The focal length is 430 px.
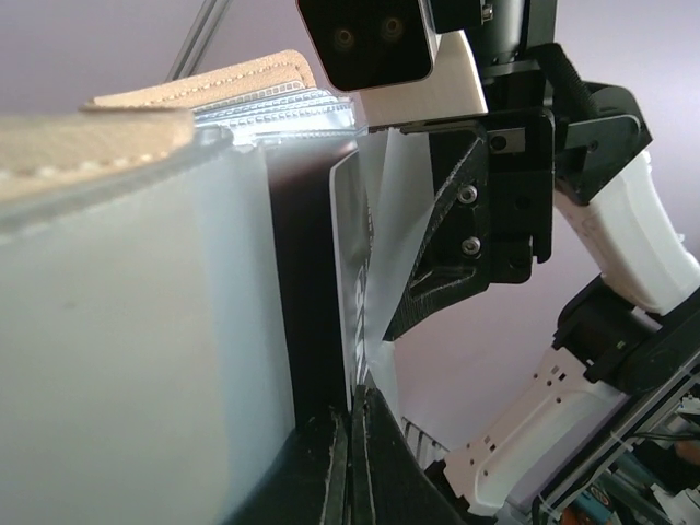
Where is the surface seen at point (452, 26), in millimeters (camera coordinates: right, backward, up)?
(37, -148, 81)

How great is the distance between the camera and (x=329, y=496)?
0.181ft

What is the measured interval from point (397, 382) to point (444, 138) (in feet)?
2.38

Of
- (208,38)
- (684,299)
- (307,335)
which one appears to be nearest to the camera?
(307,335)

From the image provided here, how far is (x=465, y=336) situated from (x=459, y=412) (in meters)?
0.15

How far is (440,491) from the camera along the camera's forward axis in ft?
1.56

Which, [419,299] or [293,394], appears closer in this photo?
[293,394]

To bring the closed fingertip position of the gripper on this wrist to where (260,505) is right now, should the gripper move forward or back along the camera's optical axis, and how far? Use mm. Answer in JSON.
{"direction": "back", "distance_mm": 44}

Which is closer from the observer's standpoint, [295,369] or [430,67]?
[295,369]

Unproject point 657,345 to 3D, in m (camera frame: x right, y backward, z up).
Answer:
(0.269, -0.366, -0.074)

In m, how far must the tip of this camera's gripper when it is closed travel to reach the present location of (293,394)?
0.01

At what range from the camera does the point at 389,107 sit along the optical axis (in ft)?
0.61

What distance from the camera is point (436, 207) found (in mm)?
143

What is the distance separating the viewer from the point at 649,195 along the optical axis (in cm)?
30.3

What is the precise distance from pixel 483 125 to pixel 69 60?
0.68 meters

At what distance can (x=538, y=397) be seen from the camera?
0.43 m

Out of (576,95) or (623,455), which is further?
(623,455)

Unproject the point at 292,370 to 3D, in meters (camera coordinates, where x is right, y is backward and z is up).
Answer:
(-0.012, -0.096, -0.025)

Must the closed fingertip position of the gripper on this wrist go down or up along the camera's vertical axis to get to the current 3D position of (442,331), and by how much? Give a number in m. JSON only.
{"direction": "down", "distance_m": 0.098}

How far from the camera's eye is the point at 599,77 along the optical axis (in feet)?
2.17

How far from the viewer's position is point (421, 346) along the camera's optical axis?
31.15 inches

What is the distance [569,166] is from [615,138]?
0.098 feet

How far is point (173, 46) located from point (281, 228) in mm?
828

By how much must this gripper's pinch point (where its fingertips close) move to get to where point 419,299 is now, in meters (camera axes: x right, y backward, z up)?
(0.023, -0.046, 0.021)

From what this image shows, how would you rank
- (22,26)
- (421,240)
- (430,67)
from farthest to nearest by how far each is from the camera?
(22,26), (430,67), (421,240)

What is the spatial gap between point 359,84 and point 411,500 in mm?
154

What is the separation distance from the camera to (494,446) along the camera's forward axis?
448mm
